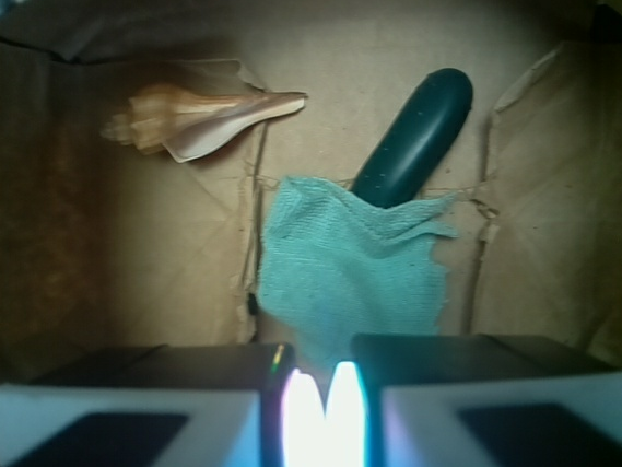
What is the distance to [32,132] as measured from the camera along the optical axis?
147 mm

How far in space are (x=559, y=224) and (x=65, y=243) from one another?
0.768 ft

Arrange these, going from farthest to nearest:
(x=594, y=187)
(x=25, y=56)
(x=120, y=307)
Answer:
(x=120, y=307)
(x=594, y=187)
(x=25, y=56)

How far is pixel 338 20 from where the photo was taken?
0.154 m

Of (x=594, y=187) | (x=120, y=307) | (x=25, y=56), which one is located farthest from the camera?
(x=120, y=307)

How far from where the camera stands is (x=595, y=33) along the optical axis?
0.136m

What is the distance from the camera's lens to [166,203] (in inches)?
6.88

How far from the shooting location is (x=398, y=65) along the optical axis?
15.6 cm

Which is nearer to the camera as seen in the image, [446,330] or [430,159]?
[430,159]

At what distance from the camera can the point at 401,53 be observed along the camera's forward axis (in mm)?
155

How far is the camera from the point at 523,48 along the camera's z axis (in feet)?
0.484

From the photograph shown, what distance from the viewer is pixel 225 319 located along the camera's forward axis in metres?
0.176

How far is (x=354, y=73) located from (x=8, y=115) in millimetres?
144

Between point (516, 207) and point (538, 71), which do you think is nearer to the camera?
point (538, 71)

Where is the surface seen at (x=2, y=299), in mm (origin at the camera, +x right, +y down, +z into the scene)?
(-129, 27, 140)

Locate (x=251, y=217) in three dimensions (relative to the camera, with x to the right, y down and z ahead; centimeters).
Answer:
(-2.7, -0.8, 16.8)

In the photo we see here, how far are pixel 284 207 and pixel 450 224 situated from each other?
75 mm

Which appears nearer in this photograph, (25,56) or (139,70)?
(25,56)

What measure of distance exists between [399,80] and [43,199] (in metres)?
0.172

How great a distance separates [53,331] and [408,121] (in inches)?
7.44

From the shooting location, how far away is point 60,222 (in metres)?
0.171

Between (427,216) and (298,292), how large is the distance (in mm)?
65

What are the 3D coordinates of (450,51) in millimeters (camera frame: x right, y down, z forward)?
(60, -78, 152)
